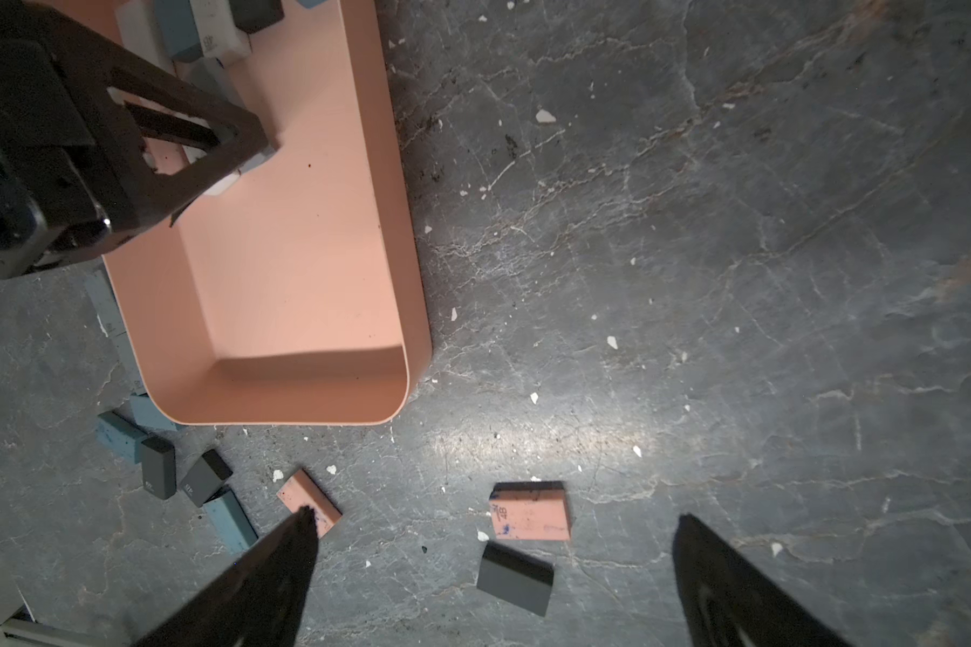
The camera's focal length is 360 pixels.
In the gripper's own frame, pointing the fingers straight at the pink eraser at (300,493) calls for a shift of 0.142 m left and 0.125 m down.
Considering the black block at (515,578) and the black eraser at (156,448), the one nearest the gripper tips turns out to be the black block.
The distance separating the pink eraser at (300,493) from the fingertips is 0.222 m.
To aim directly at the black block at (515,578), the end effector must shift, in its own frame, down.
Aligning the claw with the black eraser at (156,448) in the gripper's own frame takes 0.279 m left and 0.126 m down.
